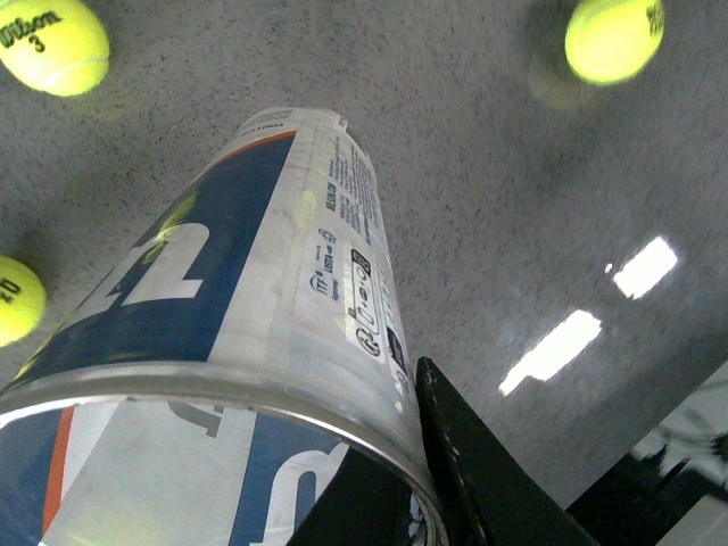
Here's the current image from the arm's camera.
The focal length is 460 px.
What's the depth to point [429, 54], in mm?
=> 366
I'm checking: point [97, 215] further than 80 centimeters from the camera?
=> no
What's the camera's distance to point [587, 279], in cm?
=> 38.9
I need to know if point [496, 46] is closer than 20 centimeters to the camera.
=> no
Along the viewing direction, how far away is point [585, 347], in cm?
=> 39.2
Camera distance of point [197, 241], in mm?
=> 85
